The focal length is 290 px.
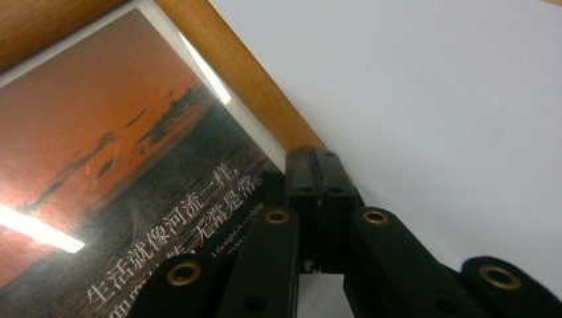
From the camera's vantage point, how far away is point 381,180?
13.8 cm

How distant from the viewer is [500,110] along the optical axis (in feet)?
0.515

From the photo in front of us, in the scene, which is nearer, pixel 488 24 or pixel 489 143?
pixel 489 143

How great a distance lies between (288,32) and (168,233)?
0.159 metres

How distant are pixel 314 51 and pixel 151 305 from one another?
0.561 ft

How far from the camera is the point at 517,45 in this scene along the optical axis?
0.594 feet

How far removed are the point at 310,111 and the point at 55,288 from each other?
0.129 m

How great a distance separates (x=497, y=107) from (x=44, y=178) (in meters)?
0.204

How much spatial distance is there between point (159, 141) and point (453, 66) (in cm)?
17.4

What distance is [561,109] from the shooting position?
15.6 centimetres

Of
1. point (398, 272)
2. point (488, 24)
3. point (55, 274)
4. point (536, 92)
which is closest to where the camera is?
point (398, 272)

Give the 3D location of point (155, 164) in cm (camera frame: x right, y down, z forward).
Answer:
(-3.7, 0.2, 8.6)

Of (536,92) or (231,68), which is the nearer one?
(231,68)

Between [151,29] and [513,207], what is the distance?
16.5 centimetres

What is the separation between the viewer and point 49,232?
0.077m

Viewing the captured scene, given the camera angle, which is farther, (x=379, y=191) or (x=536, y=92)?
(x=536, y=92)

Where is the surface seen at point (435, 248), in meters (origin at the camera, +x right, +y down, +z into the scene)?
(0.066, 0.038, 0.122)

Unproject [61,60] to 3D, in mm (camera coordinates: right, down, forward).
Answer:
(-64, -29, 84)

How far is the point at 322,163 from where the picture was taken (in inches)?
3.63

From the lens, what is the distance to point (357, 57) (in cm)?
18.0

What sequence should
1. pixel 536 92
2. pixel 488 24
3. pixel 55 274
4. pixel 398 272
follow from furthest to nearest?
pixel 488 24 → pixel 536 92 → pixel 55 274 → pixel 398 272

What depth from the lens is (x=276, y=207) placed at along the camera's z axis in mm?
75

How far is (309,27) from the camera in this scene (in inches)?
7.73
